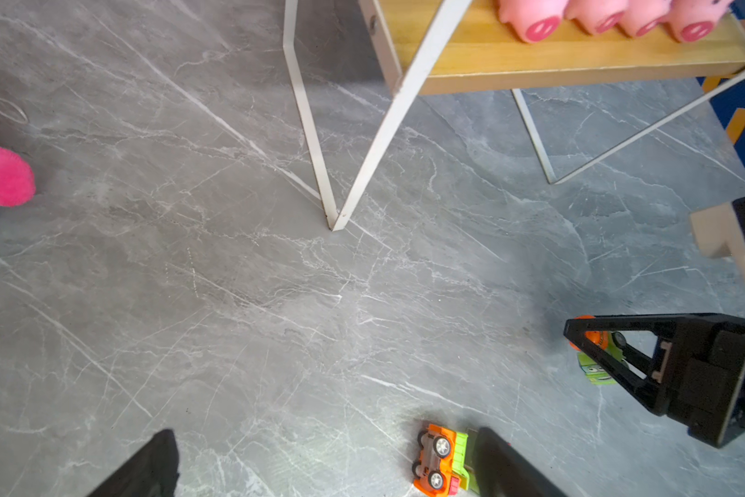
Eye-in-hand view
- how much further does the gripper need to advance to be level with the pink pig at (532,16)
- 0.129 m
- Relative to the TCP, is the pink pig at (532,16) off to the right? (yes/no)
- yes
